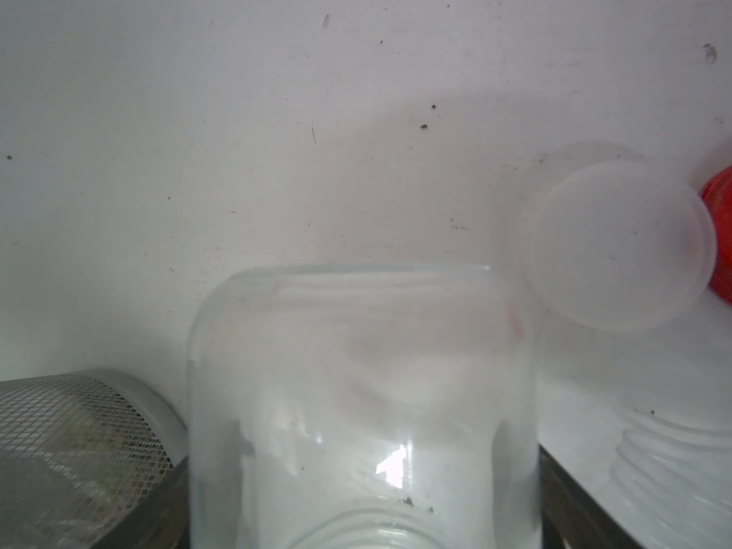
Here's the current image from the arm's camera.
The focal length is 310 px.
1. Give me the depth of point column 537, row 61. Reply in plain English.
Close to 14.8 cm.
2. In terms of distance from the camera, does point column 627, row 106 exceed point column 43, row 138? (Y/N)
N
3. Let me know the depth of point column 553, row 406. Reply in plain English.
The camera is 13.8 cm from point column 553, row 406.
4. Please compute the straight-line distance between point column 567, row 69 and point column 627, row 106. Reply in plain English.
3.2 cm or so.
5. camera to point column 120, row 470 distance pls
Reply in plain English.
14.9 cm, roughly.
